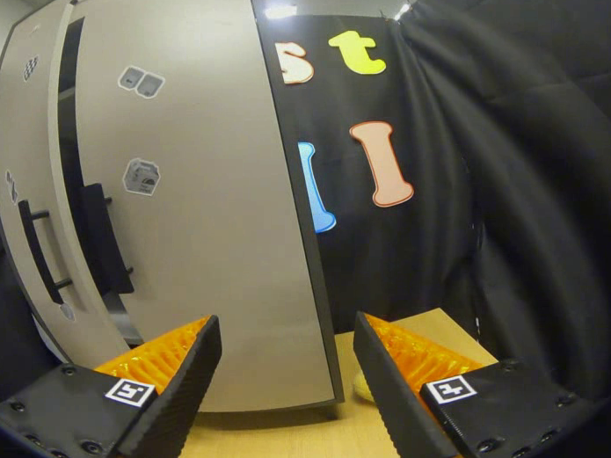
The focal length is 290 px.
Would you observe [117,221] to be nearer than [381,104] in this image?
Yes

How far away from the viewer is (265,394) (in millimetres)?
363

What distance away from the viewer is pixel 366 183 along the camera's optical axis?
82.0 cm

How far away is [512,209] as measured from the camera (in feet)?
2.252

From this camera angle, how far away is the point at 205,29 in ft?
0.741

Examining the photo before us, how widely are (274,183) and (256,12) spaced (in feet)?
0.780

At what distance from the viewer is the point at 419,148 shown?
876 millimetres

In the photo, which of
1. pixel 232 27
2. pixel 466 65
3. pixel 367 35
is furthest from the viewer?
pixel 367 35

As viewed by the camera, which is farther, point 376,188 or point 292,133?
point 376,188

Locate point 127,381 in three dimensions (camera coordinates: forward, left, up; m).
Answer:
(0.066, 0.057, -0.061)

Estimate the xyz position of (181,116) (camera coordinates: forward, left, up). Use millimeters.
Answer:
(247, 128, 131)

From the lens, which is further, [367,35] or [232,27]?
[367,35]

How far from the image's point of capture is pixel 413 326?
80.9 centimetres

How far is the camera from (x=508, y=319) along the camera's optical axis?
0.722 meters

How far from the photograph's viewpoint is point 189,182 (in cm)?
26.5

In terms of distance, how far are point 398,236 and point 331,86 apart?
1.969 feet

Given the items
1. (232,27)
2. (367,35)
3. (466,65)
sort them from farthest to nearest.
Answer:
(367,35)
(466,65)
(232,27)

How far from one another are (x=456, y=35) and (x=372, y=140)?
54.4 centimetres

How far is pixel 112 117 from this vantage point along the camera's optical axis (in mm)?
232

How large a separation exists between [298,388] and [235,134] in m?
0.411

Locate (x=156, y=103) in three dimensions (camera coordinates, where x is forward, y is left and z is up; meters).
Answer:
(0.239, 0.158, 0.149)

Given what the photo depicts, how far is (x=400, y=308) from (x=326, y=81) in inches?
35.83

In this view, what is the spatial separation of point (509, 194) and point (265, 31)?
81.7 cm
